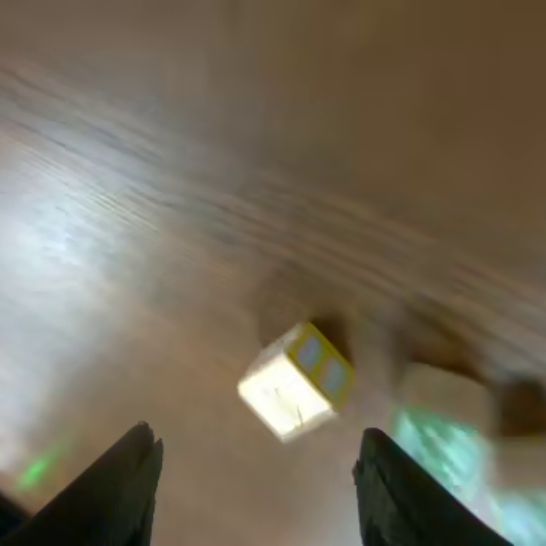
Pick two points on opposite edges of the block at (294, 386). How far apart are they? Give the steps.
Actual size ≈ 4.2 cm
Endpoints: (261, 418), (335, 348)
Size in pixels = √((335 − 261)² + (418 − 348)²) = 102 px
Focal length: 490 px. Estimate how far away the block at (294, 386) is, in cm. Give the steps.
Depth = focal length × actual size ÷ size in pixels = 490 × 4.2 ÷ 102 = 20.2 cm
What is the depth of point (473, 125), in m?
0.155
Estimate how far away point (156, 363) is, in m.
0.255
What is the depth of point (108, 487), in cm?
6.8
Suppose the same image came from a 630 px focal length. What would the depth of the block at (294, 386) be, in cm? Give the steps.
Depth = focal length × actual size ÷ size in pixels = 630 × 4.2 ÷ 102 = 25.9 cm
